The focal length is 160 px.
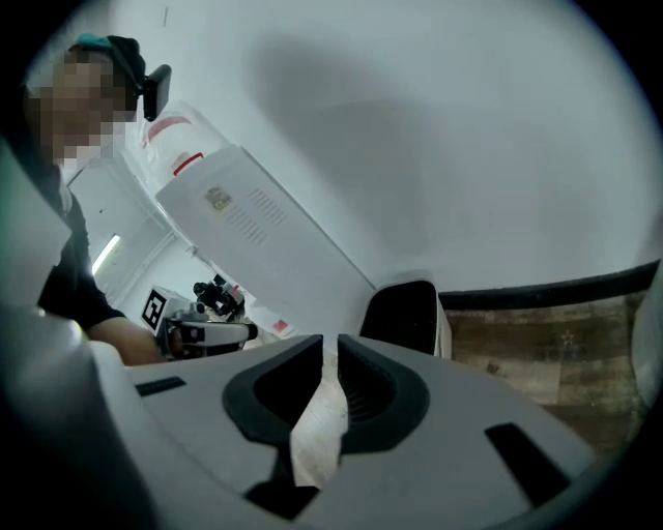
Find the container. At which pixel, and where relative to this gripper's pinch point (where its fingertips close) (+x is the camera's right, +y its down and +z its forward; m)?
(404, 316), offset (0.226, 0.107, 0.322)

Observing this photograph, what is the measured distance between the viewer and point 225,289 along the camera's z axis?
3.424 m

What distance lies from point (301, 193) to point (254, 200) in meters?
0.132

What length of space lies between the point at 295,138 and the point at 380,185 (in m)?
0.214

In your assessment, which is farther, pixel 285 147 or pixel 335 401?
pixel 335 401

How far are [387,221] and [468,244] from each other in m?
0.180

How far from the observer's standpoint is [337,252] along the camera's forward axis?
521 mm

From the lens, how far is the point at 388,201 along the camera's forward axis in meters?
0.299

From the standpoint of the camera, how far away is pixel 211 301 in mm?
2876

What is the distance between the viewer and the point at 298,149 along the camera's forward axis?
30.9 centimetres

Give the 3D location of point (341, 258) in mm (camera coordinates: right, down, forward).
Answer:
(35, -15, 529)

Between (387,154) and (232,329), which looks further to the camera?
(387,154)

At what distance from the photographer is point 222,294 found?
3120mm

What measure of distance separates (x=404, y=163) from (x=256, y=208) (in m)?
0.362

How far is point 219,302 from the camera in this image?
2.956 metres

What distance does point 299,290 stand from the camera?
1.426ft

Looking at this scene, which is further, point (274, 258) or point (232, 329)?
point (274, 258)

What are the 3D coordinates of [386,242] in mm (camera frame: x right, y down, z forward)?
(145, -51, 390)
